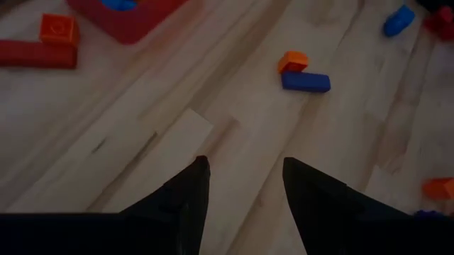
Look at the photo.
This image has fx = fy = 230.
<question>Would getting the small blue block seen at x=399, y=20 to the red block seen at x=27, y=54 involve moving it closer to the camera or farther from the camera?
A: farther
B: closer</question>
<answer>B</answer>
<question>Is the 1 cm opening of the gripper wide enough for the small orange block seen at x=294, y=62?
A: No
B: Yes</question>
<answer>A</answer>
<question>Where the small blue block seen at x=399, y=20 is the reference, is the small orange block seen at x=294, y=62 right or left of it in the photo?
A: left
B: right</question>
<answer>A</answer>
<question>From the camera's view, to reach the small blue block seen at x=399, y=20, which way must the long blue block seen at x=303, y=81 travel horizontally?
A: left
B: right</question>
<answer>B</answer>
